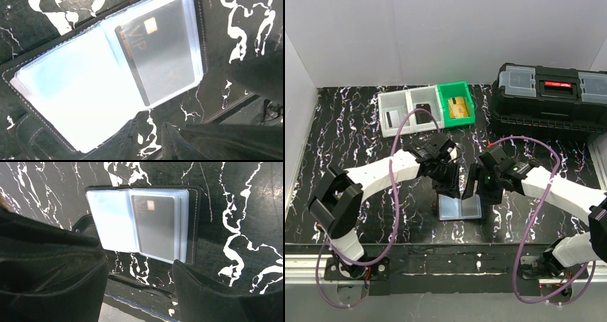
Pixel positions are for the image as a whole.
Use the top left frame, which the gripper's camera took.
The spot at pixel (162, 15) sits 17.6 centimeters from the camera.
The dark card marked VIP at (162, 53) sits 19.4 centimeters from the camera.
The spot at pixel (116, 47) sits 17.4 centimeters from the camera.
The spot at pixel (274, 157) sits 9.6 centimeters from the camera.
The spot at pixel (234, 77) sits 18.6 centimeters from the camera.
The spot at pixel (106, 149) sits 9.5 centimeters from the camera.
